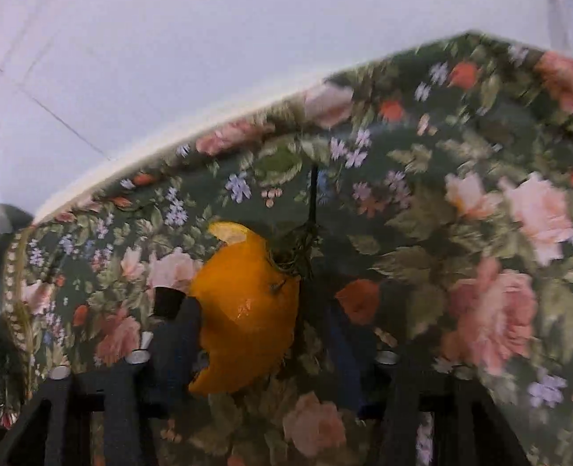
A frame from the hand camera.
The distance between the lens and pixel 261,201 is 17.8 centimetres.
The scene depth at pixel 130,330 is 17.3 centimetres.
Seen from the camera, of the curled orange peel at 247,309 and pixel 196,182 the further one is pixel 196,182.
Given pixel 403,268 and pixel 145,309, the farther one from the lens is pixel 145,309.
Looking through the camera, pixel 453,187 is about 13.4 centimetres away.
The 3D distance between the curled orange peel at 247,309 and pixel 323,377 comes to 5.6 centimetres.
The vector from pixel 403,268 to pixel 130,330 has a length of 19.0 centimetres.
